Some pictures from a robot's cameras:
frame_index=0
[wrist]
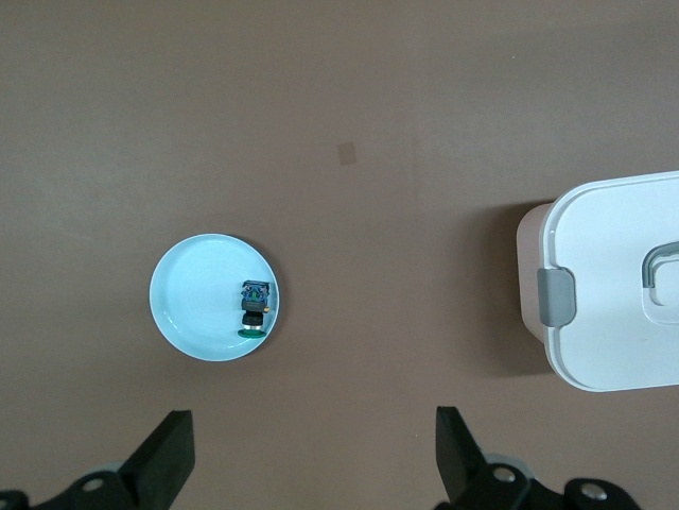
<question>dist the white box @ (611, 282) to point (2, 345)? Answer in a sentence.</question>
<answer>The Euclidean distance from the white box @ (611, 282) to point (2, 345) measures 823mm.</answer>
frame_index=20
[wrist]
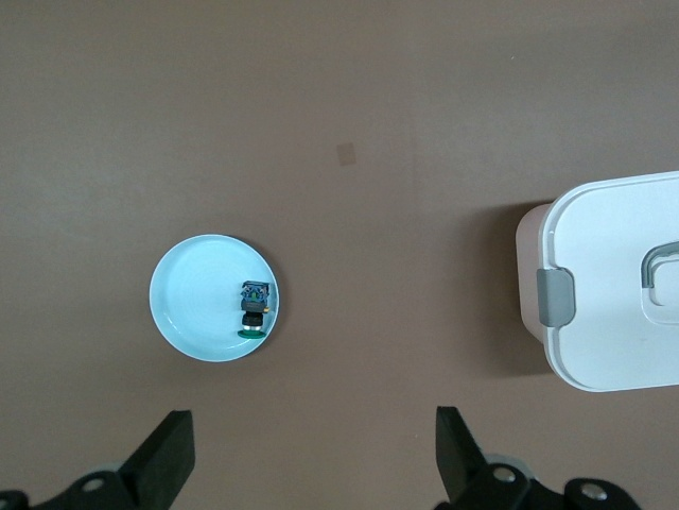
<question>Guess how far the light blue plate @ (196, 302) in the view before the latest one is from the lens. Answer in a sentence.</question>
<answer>The light blue plate @ (196, 302) in the view before the latest one lies at roughly 599mm from the camera.</answer>
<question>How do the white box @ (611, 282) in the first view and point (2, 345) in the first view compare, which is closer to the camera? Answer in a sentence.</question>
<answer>Between the white box @ (611, 282) in the first view and point (2, 345) in the first view, the one that comes first in depth is the white box @ (611, 282) in the first view.</answer>
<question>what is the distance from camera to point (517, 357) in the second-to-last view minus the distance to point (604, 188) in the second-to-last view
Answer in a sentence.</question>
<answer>How much farther point (517, 357) in the second-to-last view is than point (604, 188) in the second-to-last view from the camera: 177mm.</answer>
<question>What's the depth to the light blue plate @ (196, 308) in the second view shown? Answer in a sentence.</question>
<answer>Measured from the camera, the light blue plate @ (196, 308) in the second view shown is 600mm away.</answer>
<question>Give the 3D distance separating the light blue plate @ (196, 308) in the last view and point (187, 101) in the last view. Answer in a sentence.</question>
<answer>A straight line from the light blue plate @ (196, 308) in the last view to point (187, 101) in the last view would be 294mm long.</answer>
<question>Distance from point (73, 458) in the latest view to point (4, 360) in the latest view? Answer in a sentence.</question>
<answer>Between point (4, 360) in the latest view and point (73, 458) in the latest view, the distance is 181mm.</answer>
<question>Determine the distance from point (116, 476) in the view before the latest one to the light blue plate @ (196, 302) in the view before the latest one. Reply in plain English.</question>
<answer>Straight-line distance, point (116, 476) in the view before the latest one to the light blue plate @ (196, 302) in the view before the latest one: 514mm.</answer>
